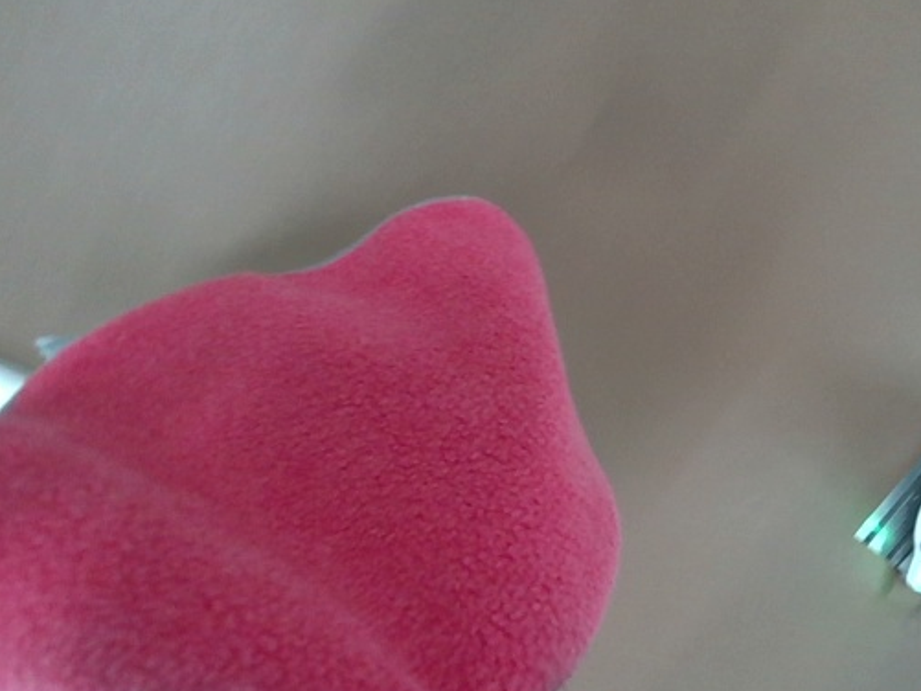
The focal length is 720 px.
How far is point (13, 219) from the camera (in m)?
0.314
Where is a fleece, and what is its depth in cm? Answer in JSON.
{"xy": [300, 572], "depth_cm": 12.1}
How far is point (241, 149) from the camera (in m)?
0.333
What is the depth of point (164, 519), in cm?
11.3
